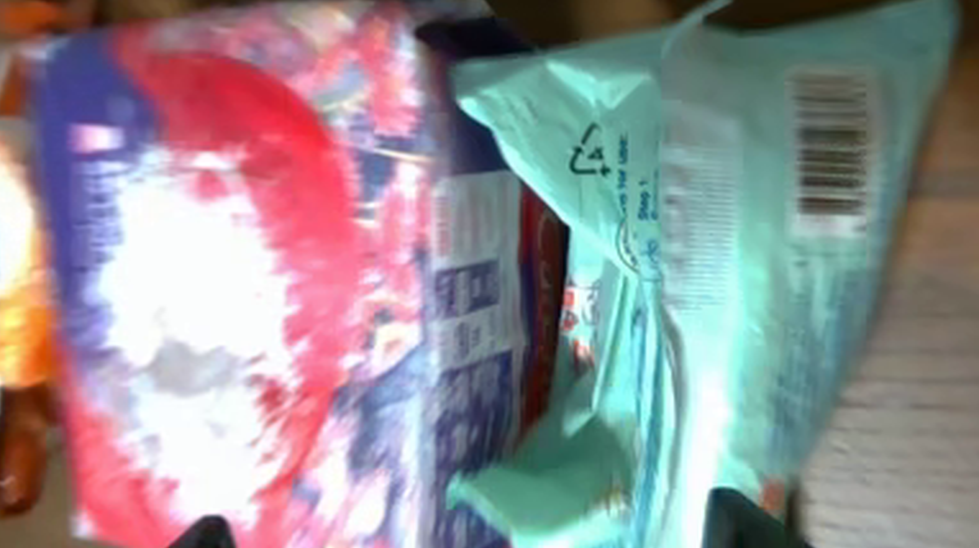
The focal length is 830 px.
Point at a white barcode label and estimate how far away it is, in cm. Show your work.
Pixel: (829, 93)
Opposite edges: (832, 67), (832, 234)
Size in pixels = 234 - 67 = 167 px
Physical size: about 2.7 cm
Distance from the camera = focal length * physical size / size in pixels = 830 * 2.7 / 167 = 13.4 cm
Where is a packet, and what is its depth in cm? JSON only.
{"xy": [708, 142], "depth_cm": 12.8}
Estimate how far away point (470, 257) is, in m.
0.15
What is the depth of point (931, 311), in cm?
14.9
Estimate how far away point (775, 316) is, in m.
0.13
